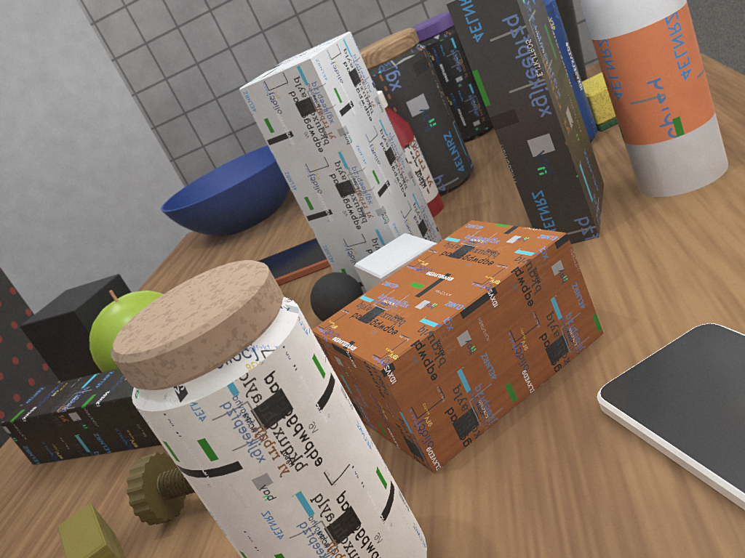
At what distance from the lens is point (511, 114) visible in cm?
45.3

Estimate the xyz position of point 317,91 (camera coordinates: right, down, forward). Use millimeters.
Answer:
(-37, -126, 477)

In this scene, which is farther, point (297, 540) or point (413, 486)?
point (413, 486)

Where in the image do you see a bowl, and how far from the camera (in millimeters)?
(233,201), 849 millimeters

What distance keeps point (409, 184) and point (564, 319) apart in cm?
22.4

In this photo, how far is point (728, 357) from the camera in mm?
310

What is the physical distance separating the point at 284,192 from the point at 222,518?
682 millimetres

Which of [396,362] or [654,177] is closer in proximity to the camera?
[396,362]

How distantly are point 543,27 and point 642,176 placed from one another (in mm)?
123

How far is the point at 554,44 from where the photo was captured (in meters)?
0.496

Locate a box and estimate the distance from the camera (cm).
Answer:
(339, 152), 49.6 cm

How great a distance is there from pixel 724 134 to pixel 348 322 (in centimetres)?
34.8

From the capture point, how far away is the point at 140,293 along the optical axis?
57.8 cm

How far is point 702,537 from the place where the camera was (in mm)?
249

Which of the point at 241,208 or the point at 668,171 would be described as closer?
the point at 668,171

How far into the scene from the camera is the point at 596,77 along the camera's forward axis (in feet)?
2.243

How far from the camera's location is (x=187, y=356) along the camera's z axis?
222mm

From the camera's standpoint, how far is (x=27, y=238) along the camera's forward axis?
330.0cm

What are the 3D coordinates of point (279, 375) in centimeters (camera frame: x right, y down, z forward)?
(-3.1, 3.2, 23.4)
